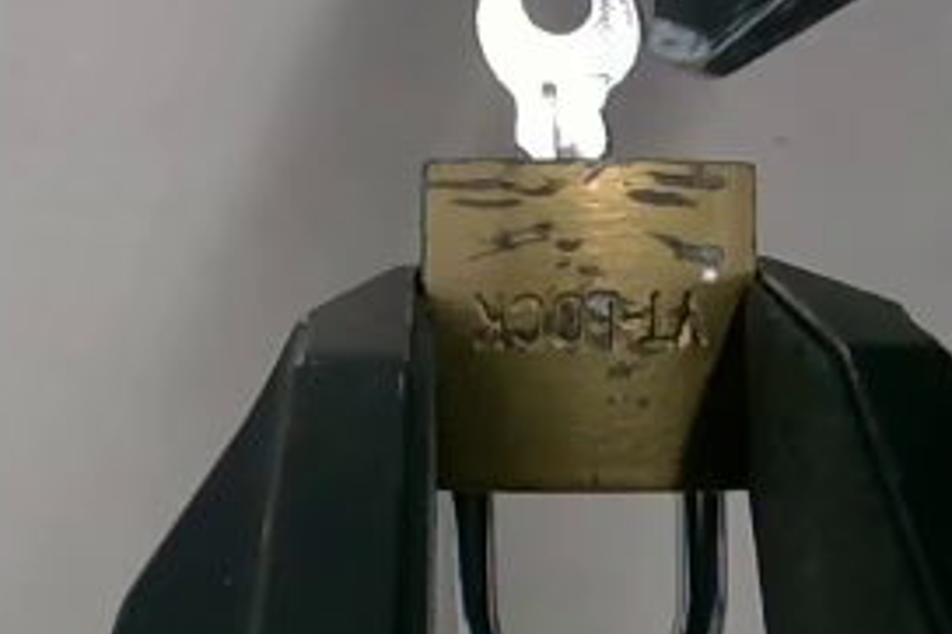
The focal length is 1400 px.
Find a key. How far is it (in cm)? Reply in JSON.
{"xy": [554, 57], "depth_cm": 10.2}
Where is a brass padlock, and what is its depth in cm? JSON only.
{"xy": [589, 324], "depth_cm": 9.3}
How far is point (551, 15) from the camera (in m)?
0.102
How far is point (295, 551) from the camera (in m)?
0.067
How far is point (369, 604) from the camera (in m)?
0.064
